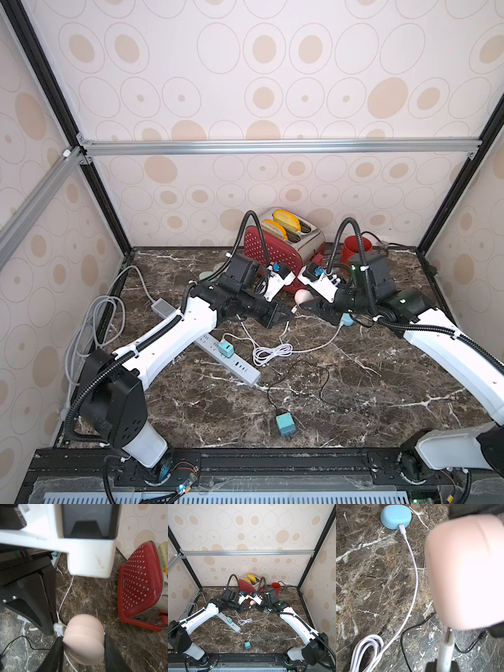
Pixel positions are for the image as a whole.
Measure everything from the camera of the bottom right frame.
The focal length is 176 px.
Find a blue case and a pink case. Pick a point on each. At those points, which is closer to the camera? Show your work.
Blue case: pixel (396, 516), depth ≈ 33.4 cm
Pink case: pixel (471, 572), depth ≈ 5.4 cm
Depths: 5.4 < 33.4
Answer: pink case
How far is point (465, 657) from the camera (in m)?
0.341
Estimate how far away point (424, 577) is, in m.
0.354
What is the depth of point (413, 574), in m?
0.344
